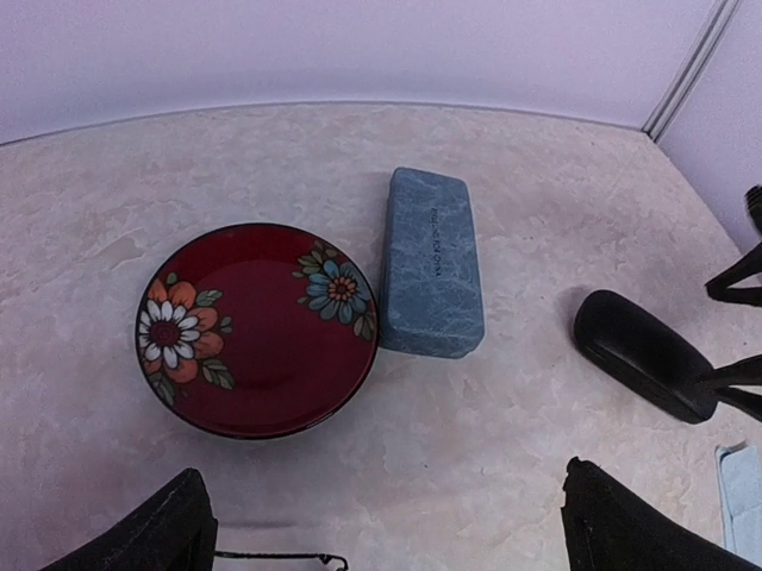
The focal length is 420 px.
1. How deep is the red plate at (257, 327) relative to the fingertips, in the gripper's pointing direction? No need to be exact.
17 cm
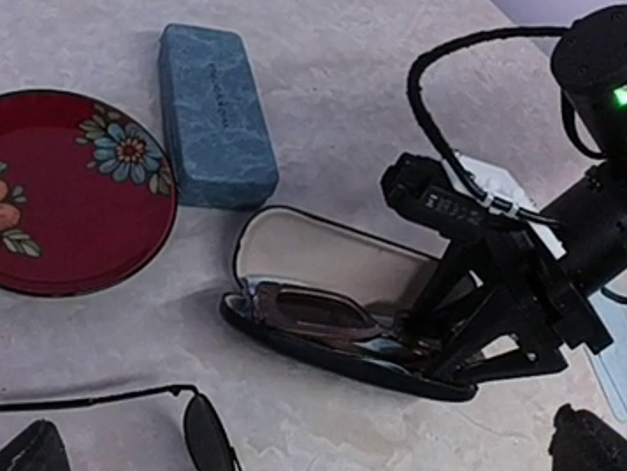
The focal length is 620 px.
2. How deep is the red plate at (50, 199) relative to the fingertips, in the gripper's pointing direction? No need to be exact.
25 cm
